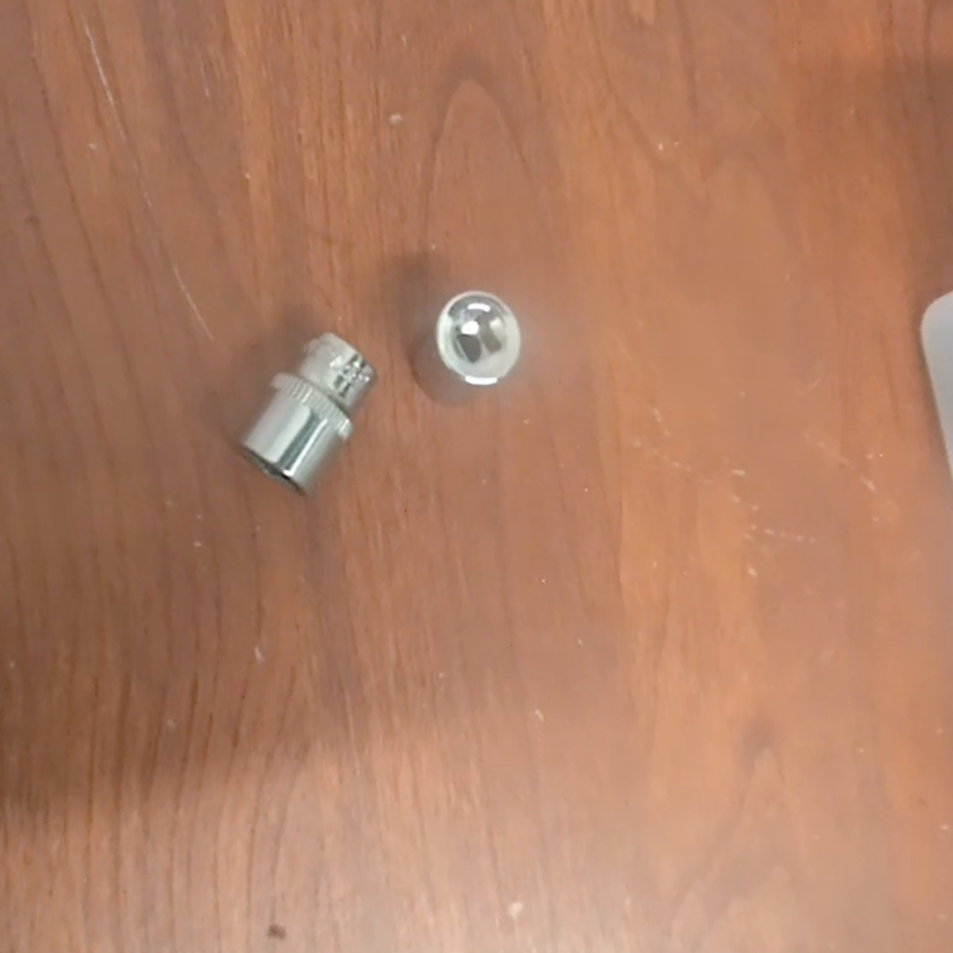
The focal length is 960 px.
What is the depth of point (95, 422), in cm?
17.3
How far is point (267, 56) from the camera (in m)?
0.190
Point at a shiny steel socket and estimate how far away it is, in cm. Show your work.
Location: (297, 431)
Edges: (271, 473), (350, 345)
Size in the image = sqrt((350 - 271)**2 + (473 - 345)**2) = 150 px
True size ~ 2.6 cm
Distance = focal length * true size / size in the image = 960 * 2.6 / 150 = 16.6 cm
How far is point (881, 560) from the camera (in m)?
0.224
